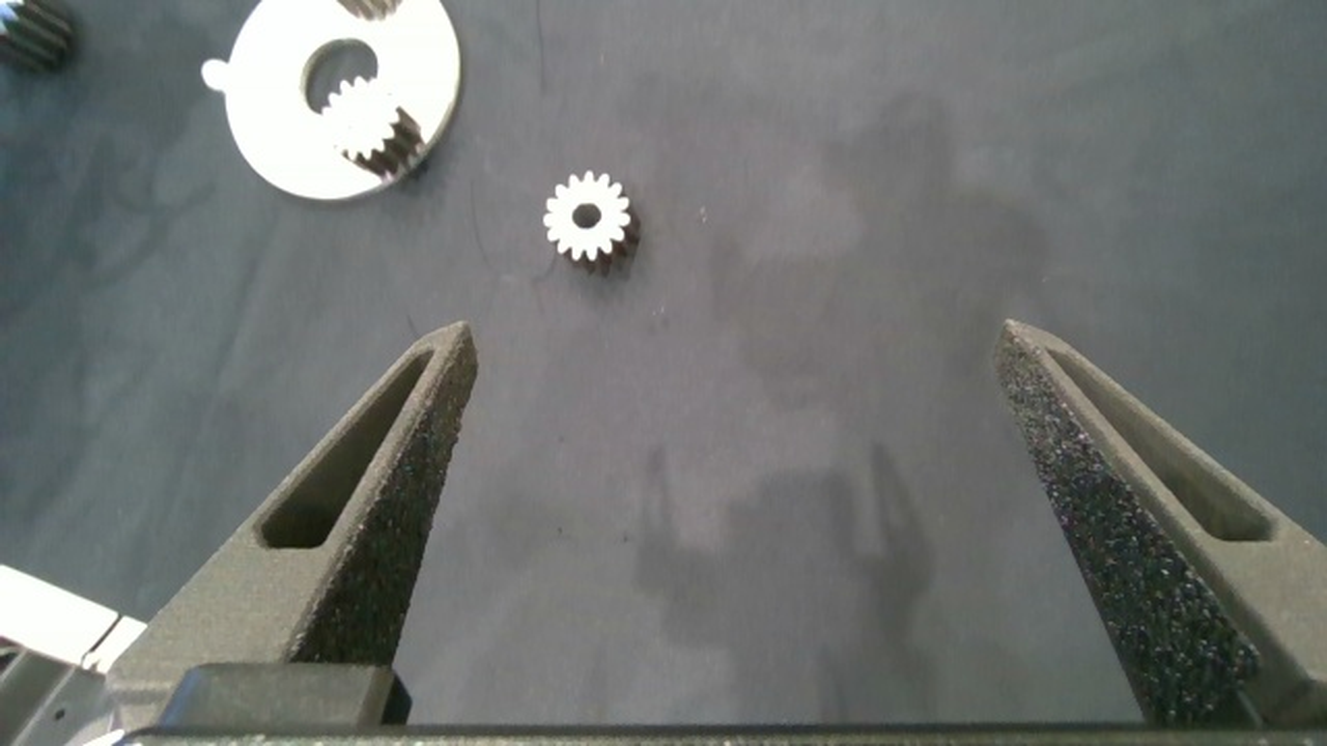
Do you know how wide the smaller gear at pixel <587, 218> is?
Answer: ~3.9 cm
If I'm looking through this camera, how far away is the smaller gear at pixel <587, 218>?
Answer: ~32.6 cm
